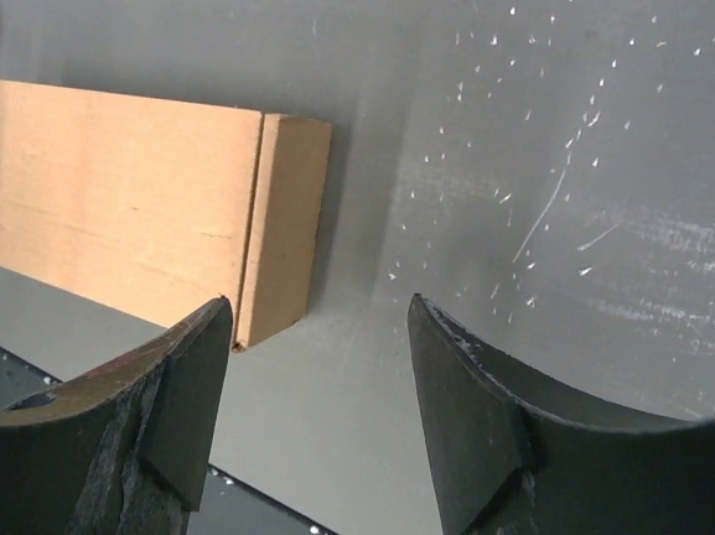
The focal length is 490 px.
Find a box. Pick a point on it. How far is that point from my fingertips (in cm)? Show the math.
Where the fingertips would meet: pixel (319, 307), depth ≈ 14.9 cm
Box: pixel (149, 207), depth ≈ 19.8 cm
Ahead = object depth - fingertip depth = 19.8 - 14.9 = 4.9 cm
Right of the fingertips ≈ -7.1 cm
Down from the fingertips ≈ -3.4 cm
Distance = sqrt(ahead^2 + right^2 + down^2) = sqrt(4.9^2 + (-7.1)^2 + (-3.4)^2) = 9.3 cm
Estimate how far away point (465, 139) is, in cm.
19.3
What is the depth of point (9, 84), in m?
0.23
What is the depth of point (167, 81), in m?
0.25
